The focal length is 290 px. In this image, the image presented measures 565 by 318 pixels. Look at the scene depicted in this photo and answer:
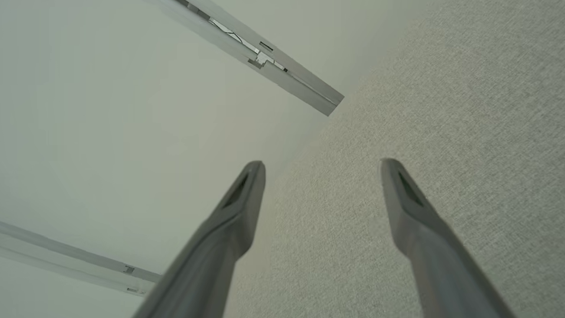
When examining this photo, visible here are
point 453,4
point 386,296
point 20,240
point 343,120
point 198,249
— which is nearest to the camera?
point 198,249

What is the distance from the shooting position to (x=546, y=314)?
4.96 inches

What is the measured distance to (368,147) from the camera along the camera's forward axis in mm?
306

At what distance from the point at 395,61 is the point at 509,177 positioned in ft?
0.765

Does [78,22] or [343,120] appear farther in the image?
[78,22]

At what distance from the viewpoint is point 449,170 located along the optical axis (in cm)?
20.3

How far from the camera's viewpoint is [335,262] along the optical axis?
0.271 meters

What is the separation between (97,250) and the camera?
1.158 meters

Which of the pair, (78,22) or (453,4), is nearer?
(453,4)

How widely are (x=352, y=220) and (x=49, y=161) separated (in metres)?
0.990

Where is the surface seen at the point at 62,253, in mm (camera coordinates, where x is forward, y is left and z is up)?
(1130, 797, -343)

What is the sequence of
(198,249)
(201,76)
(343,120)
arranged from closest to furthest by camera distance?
(198,249), (343,120), (201,76)

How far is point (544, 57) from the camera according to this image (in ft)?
0.569

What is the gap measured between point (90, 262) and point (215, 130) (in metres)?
0.761

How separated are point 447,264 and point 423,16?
0.386m

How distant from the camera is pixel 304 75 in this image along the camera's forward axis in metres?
0.733

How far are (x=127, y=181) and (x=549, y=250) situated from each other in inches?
40.44

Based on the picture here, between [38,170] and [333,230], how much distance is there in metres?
1.016

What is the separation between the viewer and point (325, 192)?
34.2cm

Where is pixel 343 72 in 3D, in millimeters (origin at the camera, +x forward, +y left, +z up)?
(721, -157, 220)

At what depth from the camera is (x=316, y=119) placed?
0.802 meters

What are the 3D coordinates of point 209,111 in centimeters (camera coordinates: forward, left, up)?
(80.3, 19.5, 12.9)

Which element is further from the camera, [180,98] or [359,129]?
[180,98]
